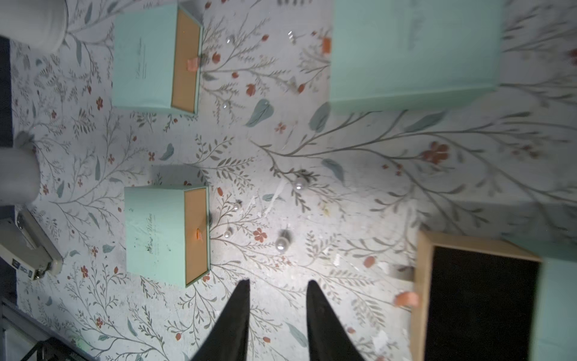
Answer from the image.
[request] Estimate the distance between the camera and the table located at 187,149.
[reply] Around 23.9 cm.
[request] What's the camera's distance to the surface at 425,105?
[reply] Approximately 14.3 cm.
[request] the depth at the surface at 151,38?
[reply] Depth: 20.5 cm.
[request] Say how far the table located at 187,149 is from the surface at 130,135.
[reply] Close to 10.3 cm.
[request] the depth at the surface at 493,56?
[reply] I'd say 11.1 cm.
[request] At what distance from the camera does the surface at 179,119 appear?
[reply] About 24.2 cm.
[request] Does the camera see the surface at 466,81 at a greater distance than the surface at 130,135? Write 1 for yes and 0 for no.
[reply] 0
